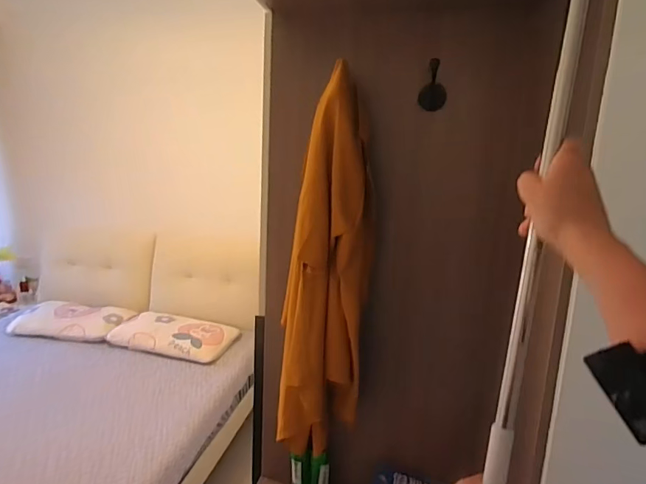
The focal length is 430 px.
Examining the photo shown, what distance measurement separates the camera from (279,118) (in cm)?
107.4

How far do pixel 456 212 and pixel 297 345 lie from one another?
0.505 m

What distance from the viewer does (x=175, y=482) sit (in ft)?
5.697

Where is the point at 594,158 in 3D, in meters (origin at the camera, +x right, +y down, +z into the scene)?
(0.383, -0.117, 0.613)

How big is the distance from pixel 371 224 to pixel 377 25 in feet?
1.355

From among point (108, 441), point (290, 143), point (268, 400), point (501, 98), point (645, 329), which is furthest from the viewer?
point (108, 441)

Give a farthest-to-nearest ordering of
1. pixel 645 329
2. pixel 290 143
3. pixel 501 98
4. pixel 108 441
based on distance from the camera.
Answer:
pixel 108 441 → pixel 290 143 → pixel 501 98 → pixel 645 329

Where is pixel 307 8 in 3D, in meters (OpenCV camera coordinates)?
(-0.034, -0.494, 0.918)

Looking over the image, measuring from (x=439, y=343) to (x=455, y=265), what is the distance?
0.207 m

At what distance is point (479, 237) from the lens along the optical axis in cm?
107.8

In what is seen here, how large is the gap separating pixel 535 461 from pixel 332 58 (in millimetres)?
885

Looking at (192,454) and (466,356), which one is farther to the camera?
(192,454)

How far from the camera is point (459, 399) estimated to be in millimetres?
1098

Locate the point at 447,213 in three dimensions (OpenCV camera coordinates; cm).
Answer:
(31.2, -7.1, 108.2)

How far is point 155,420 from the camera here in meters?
1.927

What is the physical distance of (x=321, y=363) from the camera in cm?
98.3

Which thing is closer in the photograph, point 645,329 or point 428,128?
point 645,329

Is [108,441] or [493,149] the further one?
[108,441]

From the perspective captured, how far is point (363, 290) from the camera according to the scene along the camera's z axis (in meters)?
0.997

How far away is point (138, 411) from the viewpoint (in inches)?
78.68

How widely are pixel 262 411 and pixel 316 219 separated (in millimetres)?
609

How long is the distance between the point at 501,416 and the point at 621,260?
0.679 feet

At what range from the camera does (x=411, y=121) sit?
1002 millimetres
